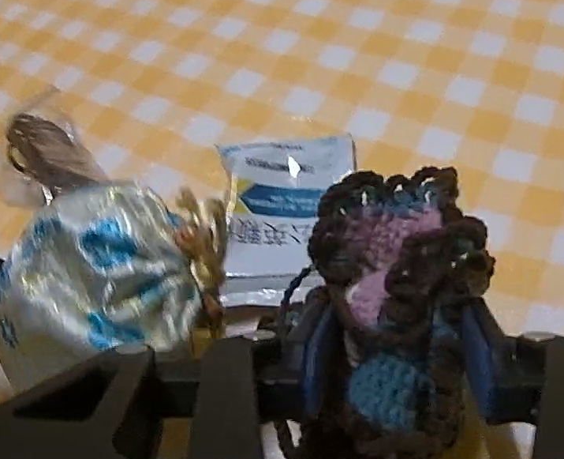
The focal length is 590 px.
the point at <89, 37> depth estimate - 15 inches.
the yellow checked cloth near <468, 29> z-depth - 13 inches.
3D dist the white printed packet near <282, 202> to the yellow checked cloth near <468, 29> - 6 inches.
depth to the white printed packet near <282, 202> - 10 inches.
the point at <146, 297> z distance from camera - 7 inches.
